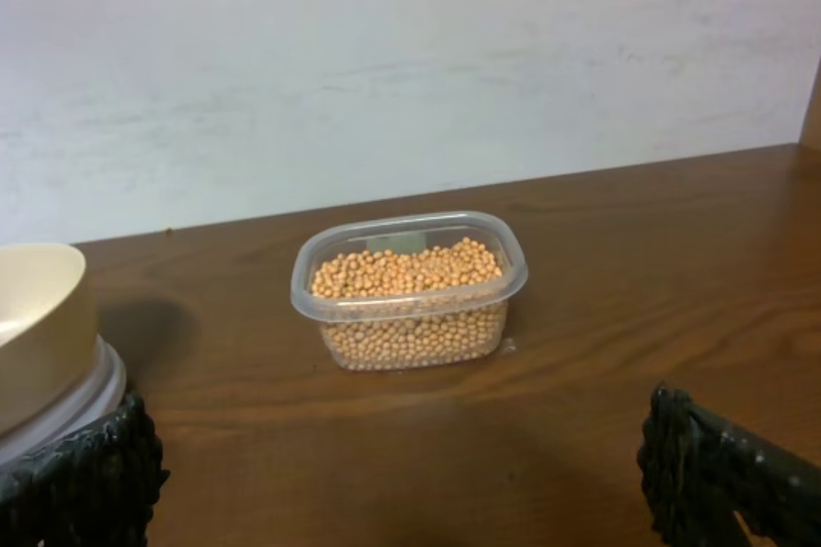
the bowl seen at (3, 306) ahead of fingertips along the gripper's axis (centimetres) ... 25
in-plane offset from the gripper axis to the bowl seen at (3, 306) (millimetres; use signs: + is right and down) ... [-299, 108]
